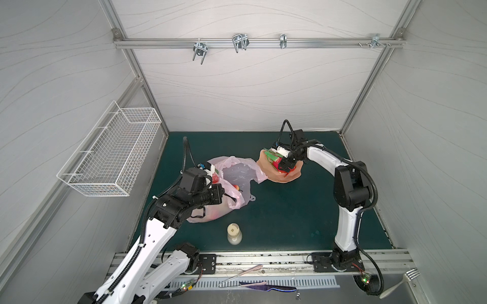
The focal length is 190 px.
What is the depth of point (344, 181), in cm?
55.1
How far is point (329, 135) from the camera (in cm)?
125.9
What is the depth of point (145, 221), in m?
0.453
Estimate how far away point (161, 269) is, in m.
0.552
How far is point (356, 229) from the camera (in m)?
0.599
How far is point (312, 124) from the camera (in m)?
1.212
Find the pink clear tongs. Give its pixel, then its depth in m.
(257, 266), 0.742 m
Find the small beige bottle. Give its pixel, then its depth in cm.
(235, 236), 73.7 cm
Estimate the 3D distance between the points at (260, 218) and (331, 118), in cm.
78.2
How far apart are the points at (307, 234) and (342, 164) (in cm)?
42.6
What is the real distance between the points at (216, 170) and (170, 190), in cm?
26.4
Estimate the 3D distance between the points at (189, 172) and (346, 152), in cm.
99.0
